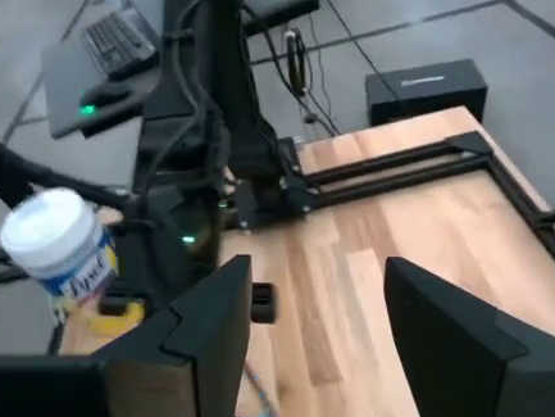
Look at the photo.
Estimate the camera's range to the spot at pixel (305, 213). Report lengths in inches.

I'd estimate 27.2 inches.

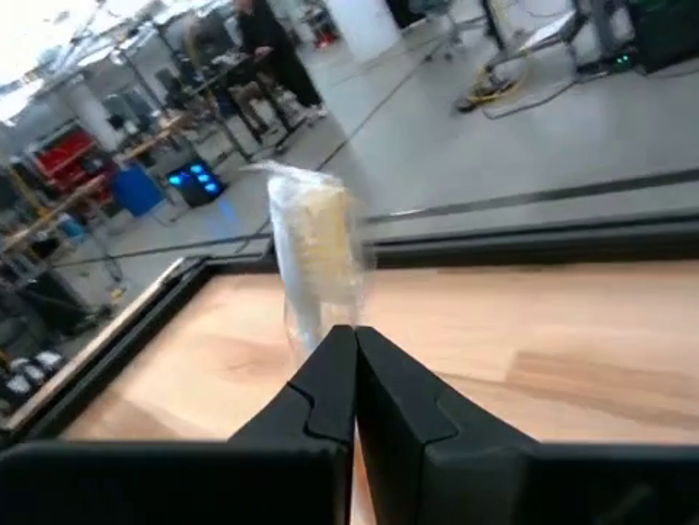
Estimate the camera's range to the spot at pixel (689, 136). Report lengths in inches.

I'd estimate 74.3 inches.

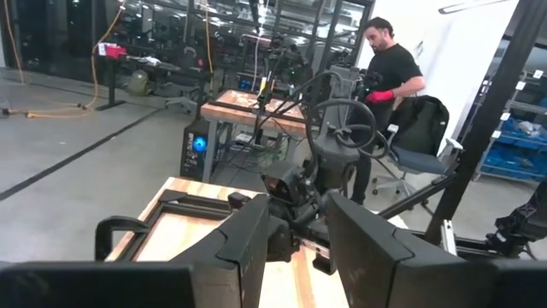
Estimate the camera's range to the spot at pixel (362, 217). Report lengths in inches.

I'd estimate 3.2 inches.

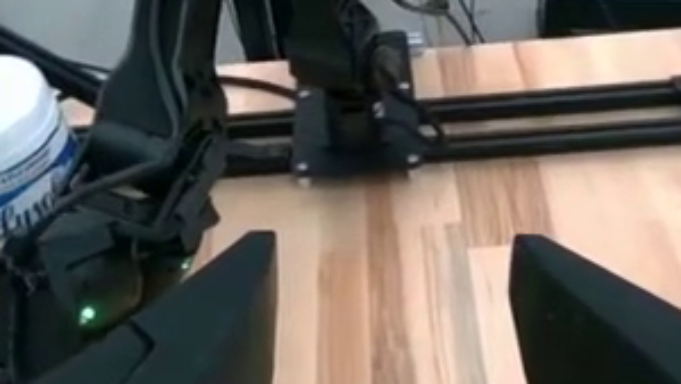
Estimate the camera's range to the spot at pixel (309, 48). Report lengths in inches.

I'd estimate 24.3 inches.

